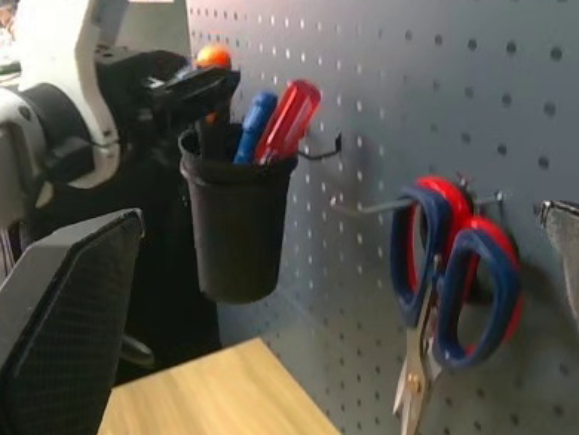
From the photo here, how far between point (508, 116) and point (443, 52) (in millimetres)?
51

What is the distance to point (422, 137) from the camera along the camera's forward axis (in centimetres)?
31.5

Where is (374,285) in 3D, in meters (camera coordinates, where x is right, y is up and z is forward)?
(0.057, -0.046, 0.398)

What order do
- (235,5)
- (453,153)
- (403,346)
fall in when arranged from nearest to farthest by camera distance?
(453,153)
(403,346)
(235,5)

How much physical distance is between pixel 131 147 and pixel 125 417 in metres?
0.338

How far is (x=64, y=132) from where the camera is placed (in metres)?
0.287

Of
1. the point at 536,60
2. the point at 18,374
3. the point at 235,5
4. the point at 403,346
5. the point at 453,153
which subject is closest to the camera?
the point at 18,374

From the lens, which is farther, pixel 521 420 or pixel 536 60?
pixel 521 420

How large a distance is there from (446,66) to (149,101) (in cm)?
15.8

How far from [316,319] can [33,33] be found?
31.5cm

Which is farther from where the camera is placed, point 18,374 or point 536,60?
point 536,60

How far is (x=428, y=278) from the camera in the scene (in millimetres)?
312

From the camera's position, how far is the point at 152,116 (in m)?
0.318

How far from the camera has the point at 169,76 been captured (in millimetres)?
334

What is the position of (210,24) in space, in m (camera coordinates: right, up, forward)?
(-0.078, 0.189, 0.562)

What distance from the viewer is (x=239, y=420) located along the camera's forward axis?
21.51 inches

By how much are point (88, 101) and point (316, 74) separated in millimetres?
166

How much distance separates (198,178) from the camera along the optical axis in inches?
16.76

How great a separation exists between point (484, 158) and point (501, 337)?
3.42 inches

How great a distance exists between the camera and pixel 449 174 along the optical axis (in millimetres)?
303

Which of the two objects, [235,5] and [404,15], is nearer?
[404,15]

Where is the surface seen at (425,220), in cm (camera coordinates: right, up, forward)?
(7.1, -0.1, 30.6)

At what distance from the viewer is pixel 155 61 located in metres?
0.328
